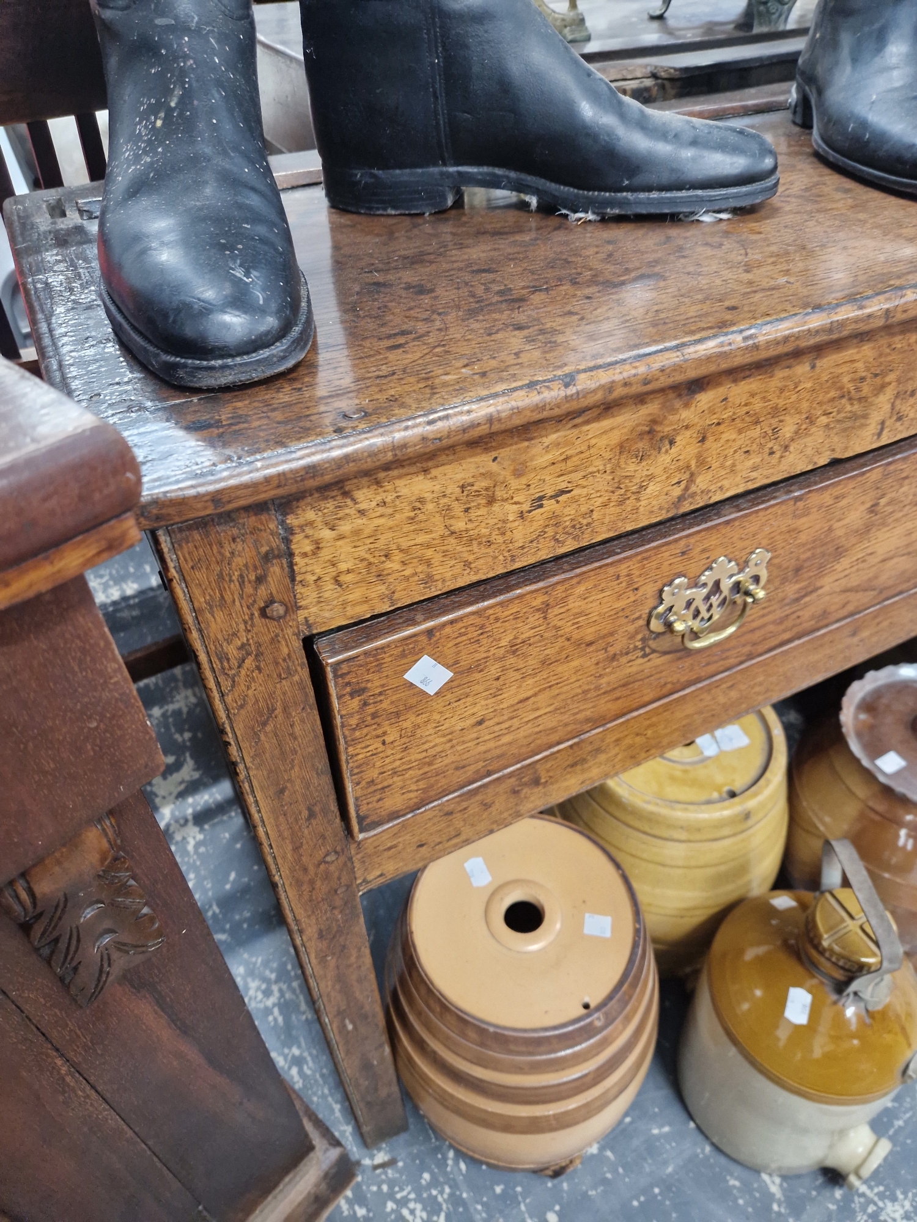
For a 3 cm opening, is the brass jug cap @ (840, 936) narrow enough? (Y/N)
N
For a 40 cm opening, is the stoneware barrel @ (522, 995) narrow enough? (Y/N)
Y
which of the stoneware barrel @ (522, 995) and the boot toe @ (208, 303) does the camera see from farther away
The stoneware barrel
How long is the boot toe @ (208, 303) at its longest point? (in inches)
3.7 in
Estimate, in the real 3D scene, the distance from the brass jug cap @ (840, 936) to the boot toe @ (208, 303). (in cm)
70.5 cm
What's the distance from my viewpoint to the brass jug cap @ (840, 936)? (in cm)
83.2 cm
